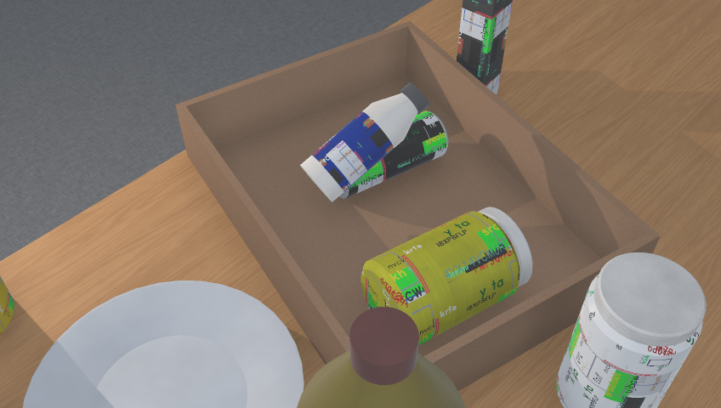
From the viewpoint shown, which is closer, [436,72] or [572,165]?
[572,165]

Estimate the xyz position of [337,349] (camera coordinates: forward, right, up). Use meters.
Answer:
(0.611, -0.018, -0.119)

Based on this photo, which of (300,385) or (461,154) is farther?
(461,154)

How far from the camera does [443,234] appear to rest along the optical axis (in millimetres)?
659

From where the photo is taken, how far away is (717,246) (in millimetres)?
760

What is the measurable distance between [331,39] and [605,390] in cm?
160.7

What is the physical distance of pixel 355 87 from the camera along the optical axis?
0.916 metres

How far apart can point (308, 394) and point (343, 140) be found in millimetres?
378

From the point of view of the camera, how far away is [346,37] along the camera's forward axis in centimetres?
204.9

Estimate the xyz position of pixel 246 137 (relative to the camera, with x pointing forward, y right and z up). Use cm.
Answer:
(87.1, -13.2, 7.7)

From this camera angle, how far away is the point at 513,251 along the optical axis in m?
0.659

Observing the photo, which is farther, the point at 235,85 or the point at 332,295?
the point at 235,85

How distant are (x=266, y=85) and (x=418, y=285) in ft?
1.085

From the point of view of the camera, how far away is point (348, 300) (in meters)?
0.713

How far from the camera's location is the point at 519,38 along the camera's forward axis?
1.008m

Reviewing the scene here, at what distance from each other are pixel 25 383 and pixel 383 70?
527mm

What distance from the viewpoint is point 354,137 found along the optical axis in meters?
0.720
